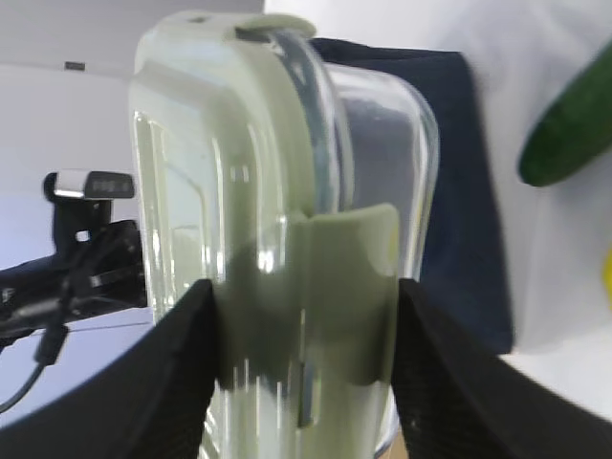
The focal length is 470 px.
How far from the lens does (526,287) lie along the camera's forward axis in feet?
1.13

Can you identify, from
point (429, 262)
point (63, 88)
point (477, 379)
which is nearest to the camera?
point (477, 379)

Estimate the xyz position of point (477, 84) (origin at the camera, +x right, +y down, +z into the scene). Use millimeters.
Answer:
(140, -106, 391)

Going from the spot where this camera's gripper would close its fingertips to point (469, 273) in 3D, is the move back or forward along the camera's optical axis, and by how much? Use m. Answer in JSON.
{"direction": "forward", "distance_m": 0.188}

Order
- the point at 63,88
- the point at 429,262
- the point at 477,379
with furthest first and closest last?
1. the point at 63,88
2. the point at 429,262
3. the point at 477,379

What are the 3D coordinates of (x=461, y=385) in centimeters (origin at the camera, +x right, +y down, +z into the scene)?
(2.4, 2.7, 7.3)

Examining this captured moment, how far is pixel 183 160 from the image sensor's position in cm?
11.5

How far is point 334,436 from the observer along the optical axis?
9.9cm

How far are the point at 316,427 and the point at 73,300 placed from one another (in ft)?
1.11

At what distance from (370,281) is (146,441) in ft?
0.16

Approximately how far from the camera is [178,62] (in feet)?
0.38

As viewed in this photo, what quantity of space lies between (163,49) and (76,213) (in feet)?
1.00

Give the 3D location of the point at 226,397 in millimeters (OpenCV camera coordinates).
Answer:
(-19, 43, 110)

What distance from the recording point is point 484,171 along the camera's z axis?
0.32 metres

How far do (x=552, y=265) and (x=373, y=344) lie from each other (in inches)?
11.07

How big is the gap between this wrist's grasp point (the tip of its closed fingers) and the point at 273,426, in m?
0.03

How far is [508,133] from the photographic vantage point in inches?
14.29

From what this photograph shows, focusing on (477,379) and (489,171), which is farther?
(489,171)

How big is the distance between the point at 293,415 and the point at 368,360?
19 mm

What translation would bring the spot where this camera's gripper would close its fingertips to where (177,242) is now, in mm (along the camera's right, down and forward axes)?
(-36, -17, 13)

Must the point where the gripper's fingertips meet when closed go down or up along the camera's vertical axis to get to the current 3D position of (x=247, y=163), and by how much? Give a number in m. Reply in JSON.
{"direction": "up", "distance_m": 0.035}

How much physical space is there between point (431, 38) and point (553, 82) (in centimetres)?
14.1

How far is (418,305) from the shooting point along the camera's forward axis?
0.326 feet

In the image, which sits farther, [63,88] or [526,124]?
[63,88]

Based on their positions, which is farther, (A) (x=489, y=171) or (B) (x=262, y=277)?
(A) (x=489, y=171)

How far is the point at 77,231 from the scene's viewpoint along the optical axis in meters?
0.39

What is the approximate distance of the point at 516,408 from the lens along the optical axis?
6.6 centimetres
